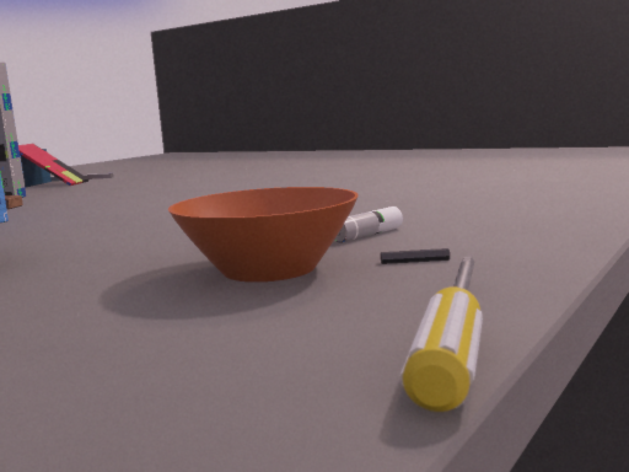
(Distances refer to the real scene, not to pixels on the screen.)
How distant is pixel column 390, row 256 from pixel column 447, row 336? 155mm
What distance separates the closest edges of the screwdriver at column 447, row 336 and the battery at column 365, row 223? 103mm
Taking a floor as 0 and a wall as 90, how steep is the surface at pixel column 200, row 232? 58°
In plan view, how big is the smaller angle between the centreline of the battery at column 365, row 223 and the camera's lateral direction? 42°
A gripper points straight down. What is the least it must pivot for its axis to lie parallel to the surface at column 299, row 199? 30°
